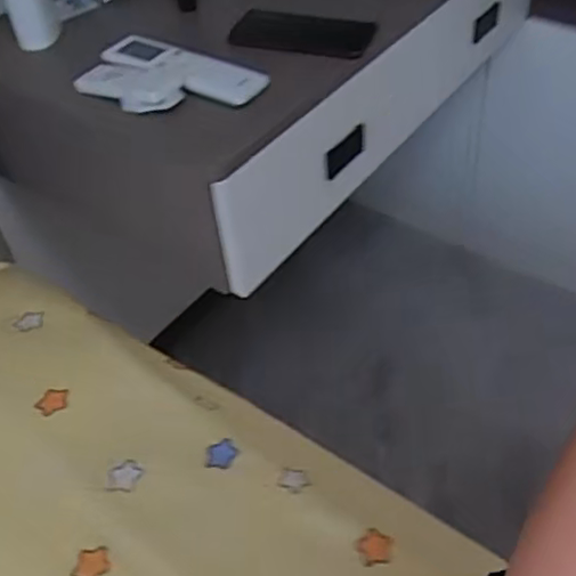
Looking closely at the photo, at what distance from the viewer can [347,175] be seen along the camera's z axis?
0.846m

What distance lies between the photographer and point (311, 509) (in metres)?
0.647

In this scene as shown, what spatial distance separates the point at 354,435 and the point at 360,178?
618 mm

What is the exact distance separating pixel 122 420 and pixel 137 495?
8.0cm

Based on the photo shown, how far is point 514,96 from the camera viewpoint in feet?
3.979

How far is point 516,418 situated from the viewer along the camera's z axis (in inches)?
55.03

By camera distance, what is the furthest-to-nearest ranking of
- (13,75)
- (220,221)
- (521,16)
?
1. (521,16)
2. (13,75)
3. (220,221)

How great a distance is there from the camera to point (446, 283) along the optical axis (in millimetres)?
1401

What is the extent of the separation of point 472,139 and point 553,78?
181 mm

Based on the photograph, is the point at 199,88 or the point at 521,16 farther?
the point at 521,16

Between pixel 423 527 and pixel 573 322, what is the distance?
90.3cm

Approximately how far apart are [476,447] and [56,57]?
1037mm

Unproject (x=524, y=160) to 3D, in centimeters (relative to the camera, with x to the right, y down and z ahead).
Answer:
(44.7, -24.1, 128.4)

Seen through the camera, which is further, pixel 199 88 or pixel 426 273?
pixel 426 273

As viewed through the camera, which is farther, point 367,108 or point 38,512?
point 367,108

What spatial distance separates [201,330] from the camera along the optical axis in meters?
1.346

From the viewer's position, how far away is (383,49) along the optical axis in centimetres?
83.7

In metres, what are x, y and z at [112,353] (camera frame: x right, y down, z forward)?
(-0.187, 0.068, 0.785)

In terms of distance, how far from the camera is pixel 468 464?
1383mm

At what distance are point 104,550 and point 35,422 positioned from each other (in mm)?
164

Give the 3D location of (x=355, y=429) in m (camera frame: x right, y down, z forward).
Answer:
(0.129, 0.266, 1.357)

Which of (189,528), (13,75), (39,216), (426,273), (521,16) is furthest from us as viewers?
(426,273)

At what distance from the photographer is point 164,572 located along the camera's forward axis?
2.018ft
